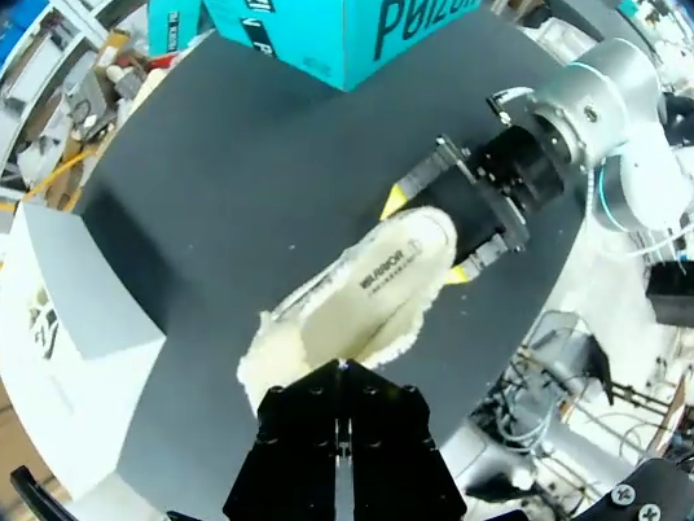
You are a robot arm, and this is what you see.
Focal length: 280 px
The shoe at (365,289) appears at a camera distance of 26 centimetres.
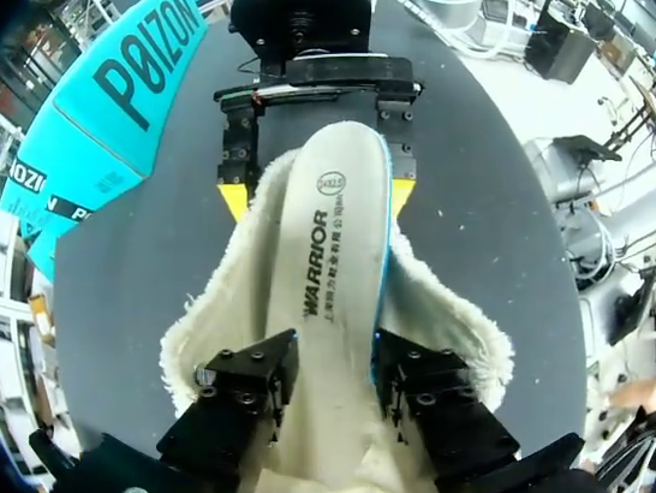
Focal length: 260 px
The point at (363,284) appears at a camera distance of 10 centimetres.
